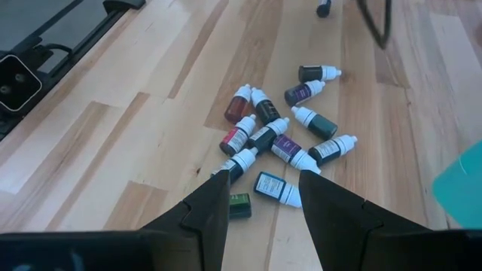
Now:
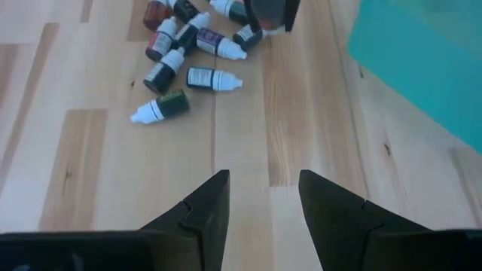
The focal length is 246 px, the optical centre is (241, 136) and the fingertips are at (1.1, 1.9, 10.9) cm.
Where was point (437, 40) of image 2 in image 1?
out of view
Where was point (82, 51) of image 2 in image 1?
[160, 125]
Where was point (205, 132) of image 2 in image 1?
[262, 242]
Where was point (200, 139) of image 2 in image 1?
[256, 248]
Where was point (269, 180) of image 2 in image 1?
out of view
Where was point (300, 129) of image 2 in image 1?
out of view
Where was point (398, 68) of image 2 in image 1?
out of view
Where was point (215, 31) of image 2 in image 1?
[292, 141]
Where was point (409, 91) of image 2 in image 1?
out of view
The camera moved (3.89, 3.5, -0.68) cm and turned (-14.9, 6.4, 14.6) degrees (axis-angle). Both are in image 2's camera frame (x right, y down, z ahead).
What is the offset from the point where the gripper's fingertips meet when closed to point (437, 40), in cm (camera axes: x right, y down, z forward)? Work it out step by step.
Same point in image 1: out of view, so can't triangulate
Depth ≈ 16.6 cm
Right of the camera ≈ 13.4 cm
Down from the camera ≈ -6.6 cm
From the fingertips = (right, down, depth) - fingertips = (13.4, -6.6, 16.6) - (1.1, 1.9, 10.9) = (12.3, -8.5, 5.7) cm
Between the fingers? no
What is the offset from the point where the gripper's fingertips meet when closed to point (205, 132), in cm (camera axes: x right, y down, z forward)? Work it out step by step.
Same point in image 1: (262, 242)
Lens distortion: small
With the camera's turn undone = (262, 242) rotated by (14.9, -6.4, -14.6) degrees = (250, 168)
Parallax in x = 250 - 205 = 45 px
Pixels from centre = 250 - 241 = 9 px
Depth = (focal length · move right - pixels from centre · move ahead) / parallax = (246 · 3.89 - 9 · (-0.68)) / 45 = (956.94 - (-6.12)) / 45 = 963.06 / 45 = 21.4 cm
Right of the camera = (x - centre x) · depth / focal length = (205 - 241) · 21.4 / 246 = -3.1 cm
Down from the camera = (y - centre y) · depth / focal length = (132 - 136) · 21.4 / 246 = -0.3 cm
From the fingertips = (right, down, depth) - fingertips = (-3.1, -0.3, 21.4) - (1.1, 1.9, 10.9) = (-4.2, -2.2, 10.5) cm
Between the fingers? no
